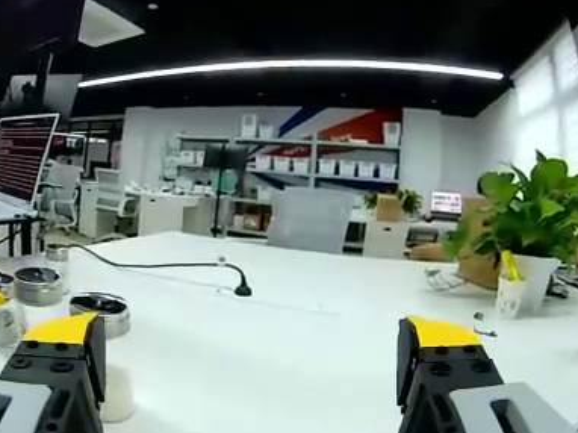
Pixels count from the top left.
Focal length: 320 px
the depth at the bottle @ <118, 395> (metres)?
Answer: 0.227 metres
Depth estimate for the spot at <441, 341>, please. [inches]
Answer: 3.6 inches
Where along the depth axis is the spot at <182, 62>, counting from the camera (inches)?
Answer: 152.5 inches
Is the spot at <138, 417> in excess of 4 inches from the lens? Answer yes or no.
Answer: yes
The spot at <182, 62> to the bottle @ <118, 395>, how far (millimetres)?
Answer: 4511 millimetres
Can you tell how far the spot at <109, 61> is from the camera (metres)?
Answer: 3.649 metres
